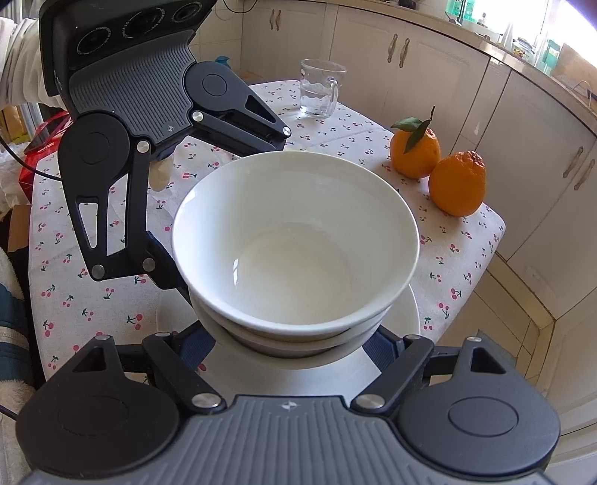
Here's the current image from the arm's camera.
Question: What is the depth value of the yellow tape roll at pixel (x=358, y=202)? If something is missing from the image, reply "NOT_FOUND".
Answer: NOT_FOUND

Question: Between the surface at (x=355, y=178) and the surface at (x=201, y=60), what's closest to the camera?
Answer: The surface at (x=355, y=178)

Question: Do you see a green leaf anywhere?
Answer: Yes

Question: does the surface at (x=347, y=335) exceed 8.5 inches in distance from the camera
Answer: No

